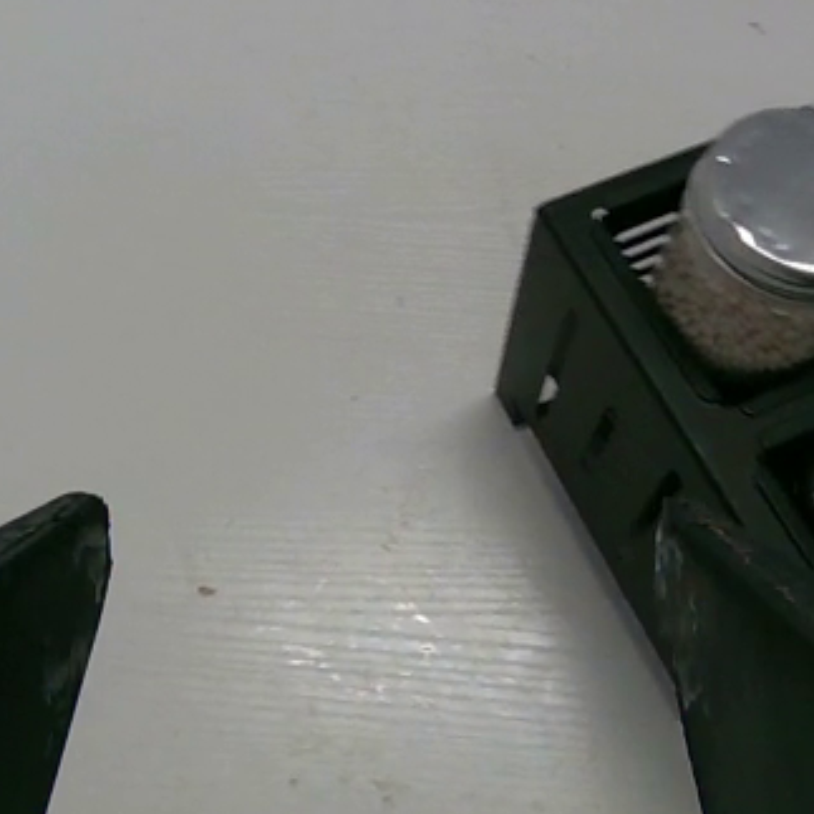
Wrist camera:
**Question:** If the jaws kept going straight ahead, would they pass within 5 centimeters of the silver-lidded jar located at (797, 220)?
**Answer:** No

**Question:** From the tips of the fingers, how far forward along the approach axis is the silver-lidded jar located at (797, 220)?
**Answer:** Approximately 12.0 centimeters

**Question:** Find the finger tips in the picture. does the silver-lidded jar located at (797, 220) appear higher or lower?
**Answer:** Higher

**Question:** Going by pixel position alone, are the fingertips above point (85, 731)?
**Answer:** Yes

